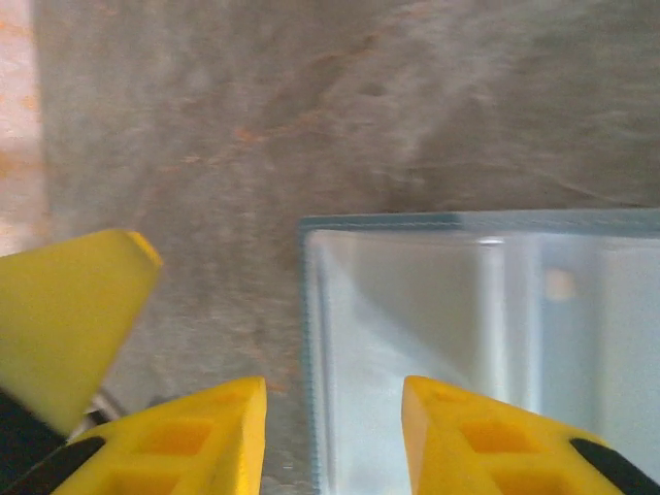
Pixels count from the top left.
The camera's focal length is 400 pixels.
Quick one: depth of the spot at 510,415?
72 mm
What's the z-distance of the spot at 141,464 from the camera?
59 mm
What is the range offset of the spot at 303,283 behind the spot at 406,330?
29 mm
Give the depth of the spot at 483,449 relative to the camera.
73 mm
Could you estimate how far the spot at 145,390 is from the camera?
260 mm
